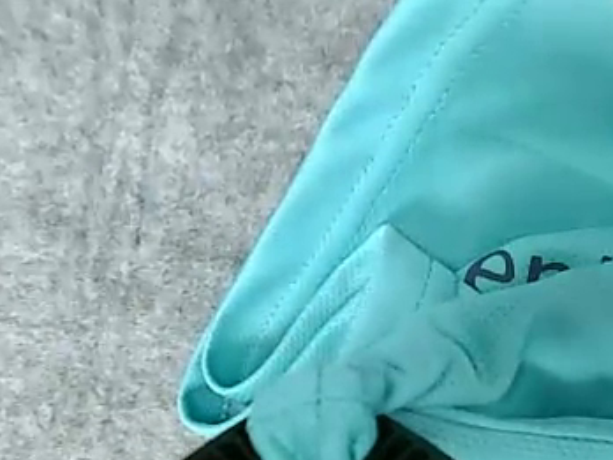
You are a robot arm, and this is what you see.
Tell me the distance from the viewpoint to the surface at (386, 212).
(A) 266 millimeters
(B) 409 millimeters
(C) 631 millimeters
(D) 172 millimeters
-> (D) 172 millimeters
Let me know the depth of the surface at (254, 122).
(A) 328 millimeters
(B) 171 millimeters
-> (B) 171 millimeters
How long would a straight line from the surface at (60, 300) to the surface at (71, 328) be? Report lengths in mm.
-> 8 millimeters
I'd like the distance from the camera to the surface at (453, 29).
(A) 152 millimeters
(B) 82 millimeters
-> (A) 152 millimeters
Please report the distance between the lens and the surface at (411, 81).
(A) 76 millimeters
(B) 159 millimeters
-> (B) 159 millimeters
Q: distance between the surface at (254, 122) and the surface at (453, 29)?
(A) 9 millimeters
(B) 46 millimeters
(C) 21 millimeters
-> (B) 46 millimeters
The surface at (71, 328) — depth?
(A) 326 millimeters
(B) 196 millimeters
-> (B) 196 millimeters
